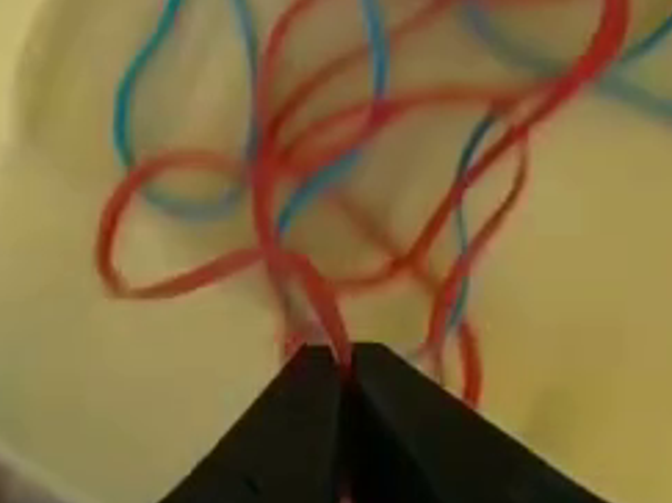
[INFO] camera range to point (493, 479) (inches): 2.8
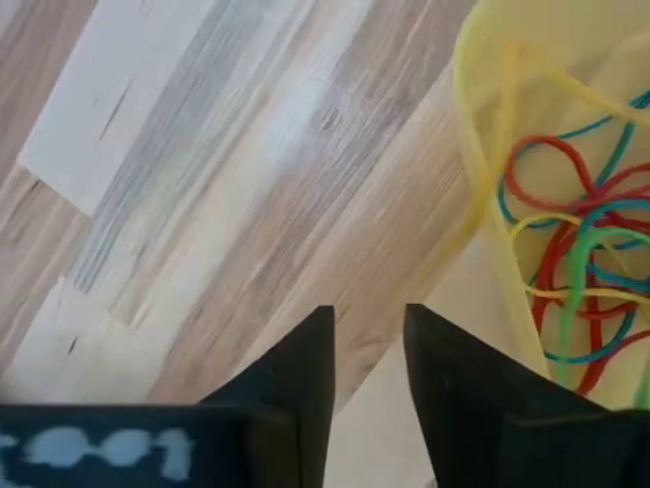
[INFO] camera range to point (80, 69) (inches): 7.2
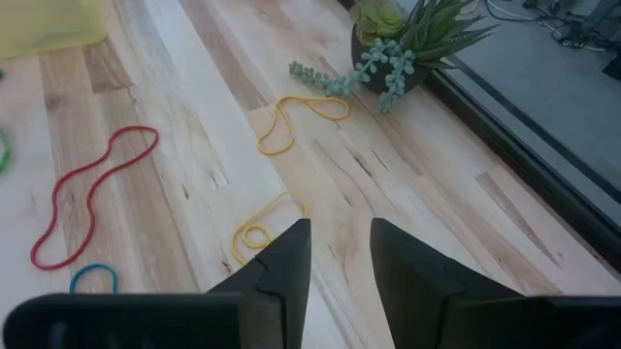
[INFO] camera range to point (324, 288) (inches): 9.5
